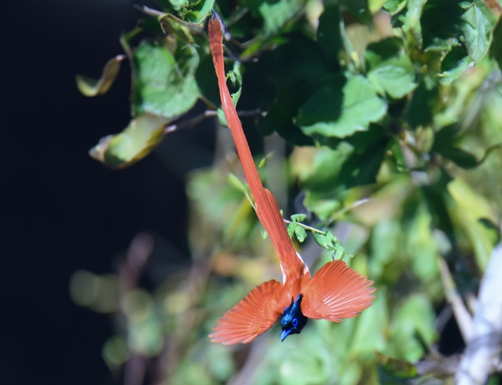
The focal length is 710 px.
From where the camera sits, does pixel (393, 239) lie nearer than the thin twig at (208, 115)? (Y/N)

N.

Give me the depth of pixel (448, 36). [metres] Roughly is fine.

0.55 m.

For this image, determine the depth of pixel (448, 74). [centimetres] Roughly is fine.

54 cm.

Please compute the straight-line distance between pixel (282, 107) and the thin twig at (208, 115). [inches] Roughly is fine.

3 in.

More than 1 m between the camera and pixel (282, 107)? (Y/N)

N.

